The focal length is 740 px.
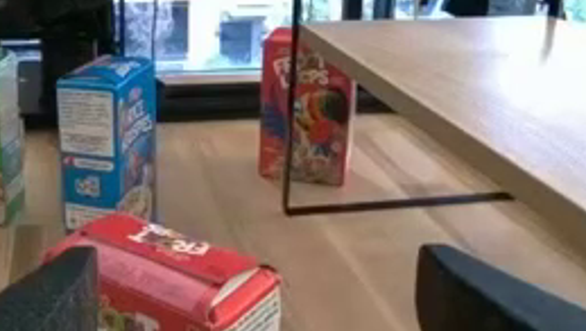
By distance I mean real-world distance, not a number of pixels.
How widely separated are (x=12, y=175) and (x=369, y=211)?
0.896 ft

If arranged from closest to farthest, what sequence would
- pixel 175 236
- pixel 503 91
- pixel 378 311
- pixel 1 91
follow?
1. pixel 175 236
2. pixel 503 91
3. pixel 378 311
4. pixel 1 91

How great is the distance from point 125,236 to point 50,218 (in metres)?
0.313

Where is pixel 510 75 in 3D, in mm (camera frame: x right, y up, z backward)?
(112, 47, -401)

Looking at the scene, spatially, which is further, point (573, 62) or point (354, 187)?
point (354, 187)

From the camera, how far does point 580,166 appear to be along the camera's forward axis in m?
0.283

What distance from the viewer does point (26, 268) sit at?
0.467 m

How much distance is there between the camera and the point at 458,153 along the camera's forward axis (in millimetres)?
317

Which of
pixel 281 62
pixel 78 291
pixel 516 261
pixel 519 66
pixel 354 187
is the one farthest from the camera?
pixel 354 187

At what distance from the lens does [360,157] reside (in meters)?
0.693

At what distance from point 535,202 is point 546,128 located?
6.5 cm

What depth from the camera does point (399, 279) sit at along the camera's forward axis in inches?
19.27

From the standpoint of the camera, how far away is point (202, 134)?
2.395 ft

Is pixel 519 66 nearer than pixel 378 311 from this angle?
Yes

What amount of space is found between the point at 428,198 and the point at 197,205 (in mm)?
187

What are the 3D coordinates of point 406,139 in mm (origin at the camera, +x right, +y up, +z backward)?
(109, 26, -748)

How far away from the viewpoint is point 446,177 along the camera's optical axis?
0.659 metres

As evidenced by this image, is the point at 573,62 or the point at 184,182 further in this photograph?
the point at 184,182

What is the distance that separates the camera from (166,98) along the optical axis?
78.7 centimetres

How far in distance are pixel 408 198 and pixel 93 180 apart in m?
0.266

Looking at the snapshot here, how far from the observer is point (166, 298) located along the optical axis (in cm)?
22.4

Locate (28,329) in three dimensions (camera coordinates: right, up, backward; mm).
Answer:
(-28, -17, -75)
